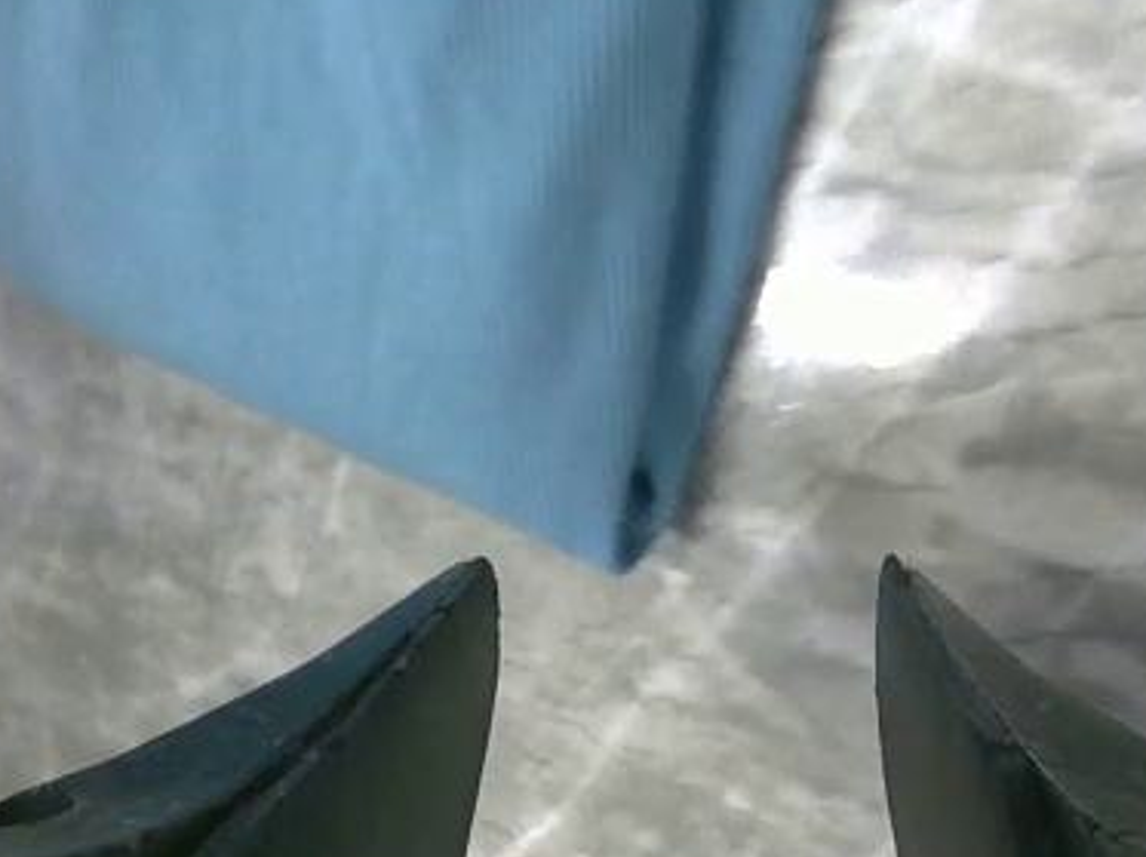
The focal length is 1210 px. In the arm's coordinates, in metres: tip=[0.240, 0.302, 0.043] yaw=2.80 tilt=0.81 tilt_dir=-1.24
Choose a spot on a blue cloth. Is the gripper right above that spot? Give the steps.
Blue cloth: pixel (382, 38)
Where the gripper would land: (806, 524)
Error right in the image ≈ -0.052 m
Error up in the image ≈ 0.068 m
Image right, in the arm's axes = (cos(yaw), sin(yaw)) = (cos(2.80), sin(2.80)) = (-0.942, 0.335)
Image up, in the arm's axes = (-sin(yaw), cos(yaw)) = (-0.335, -0.942)
Move = error right × image right + error up × image up = -0.052 × (-0.942, 0.335) + 0.068 × (-0.335, -0.942) = (0.026, -0.081) m
Goal = tip + move = (0.240, 0.302) + (0.026, -0.081) = (0.266, 0.221) m
Length of the move = √(0.026² + (-0.081)²) = 0.085 m
Lined up (within 0.02 m)? 0.085 ≥ 0.02, so no
